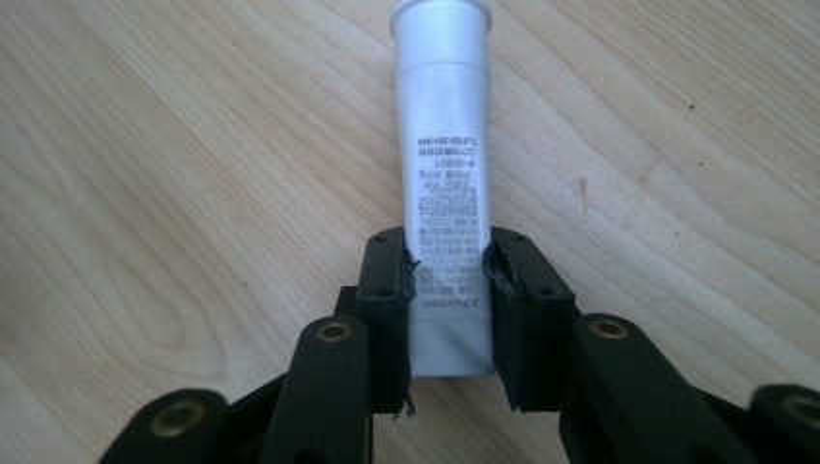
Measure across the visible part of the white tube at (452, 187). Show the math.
True span: about 1.6 cm
Edges: (405, 188), (488, 187)
Apparent span = sqrt((488 - 405)^2 + (188 - 187)^2) = 83 px
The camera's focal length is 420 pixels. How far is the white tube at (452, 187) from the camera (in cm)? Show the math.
Depth = focal length * true span / apparent span = 420 * 1.6 / 83 = 8.1 cm
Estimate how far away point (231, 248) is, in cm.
11.4
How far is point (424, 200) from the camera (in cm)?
7.7
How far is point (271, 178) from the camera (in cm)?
11.7
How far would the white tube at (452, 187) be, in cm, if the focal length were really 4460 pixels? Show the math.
Depth = focal length * true span / apparent span = 4460 * 1.6 / 83 = 86.0 cm
